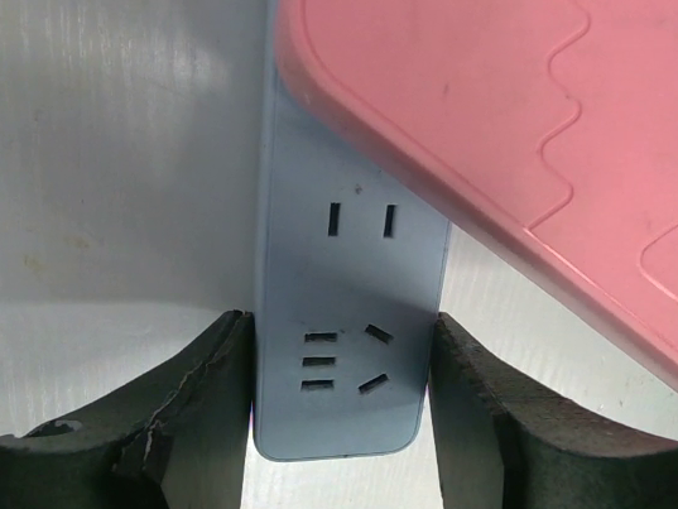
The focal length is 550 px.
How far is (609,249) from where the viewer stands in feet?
0.30

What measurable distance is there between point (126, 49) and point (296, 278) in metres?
0.07

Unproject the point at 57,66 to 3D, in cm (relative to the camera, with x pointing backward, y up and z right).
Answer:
(-12.4, 4.2, -6.3)

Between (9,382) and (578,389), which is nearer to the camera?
(9,382)

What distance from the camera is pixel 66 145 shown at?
13.2 cm

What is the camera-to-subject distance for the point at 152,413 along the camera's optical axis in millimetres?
81

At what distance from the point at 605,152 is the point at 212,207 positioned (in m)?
0.10

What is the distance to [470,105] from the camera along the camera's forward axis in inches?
3.40

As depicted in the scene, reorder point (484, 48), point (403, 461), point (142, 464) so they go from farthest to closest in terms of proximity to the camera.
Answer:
point (403, 461) > point (484, 48) > point (142, 464)

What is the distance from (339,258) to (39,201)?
0.244 feet

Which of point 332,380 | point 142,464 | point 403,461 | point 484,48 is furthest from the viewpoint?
point 403,461

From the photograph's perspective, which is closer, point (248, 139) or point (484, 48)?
point (484, 48)

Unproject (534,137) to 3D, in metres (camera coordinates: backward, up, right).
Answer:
(-0.088, 0.019, 0.031)

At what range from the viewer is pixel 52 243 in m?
0.14

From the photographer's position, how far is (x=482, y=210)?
0.298 ft

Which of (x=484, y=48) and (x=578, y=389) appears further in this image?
(x=578, y=389)

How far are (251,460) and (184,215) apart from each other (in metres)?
0.09

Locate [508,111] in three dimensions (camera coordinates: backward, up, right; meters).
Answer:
(-0.087, 0.023, 0.026)

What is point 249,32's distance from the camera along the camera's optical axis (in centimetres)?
13.2

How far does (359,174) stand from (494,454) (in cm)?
6.5

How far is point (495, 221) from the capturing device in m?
0.09

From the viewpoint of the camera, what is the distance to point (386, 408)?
0.458 ft

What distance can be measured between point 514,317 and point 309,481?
0.317ft
